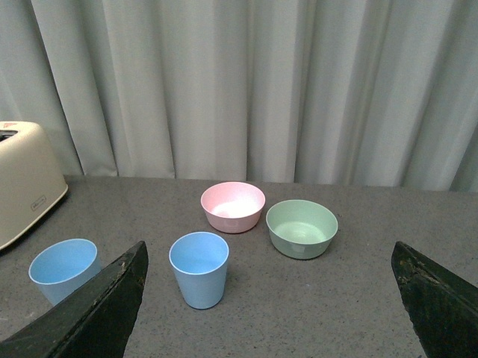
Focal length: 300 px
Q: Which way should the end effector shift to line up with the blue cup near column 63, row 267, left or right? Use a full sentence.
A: With the gripper as reference, the blue cup near column 63, row 267 sits to the left.
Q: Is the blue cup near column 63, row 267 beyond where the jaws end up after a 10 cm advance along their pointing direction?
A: yes
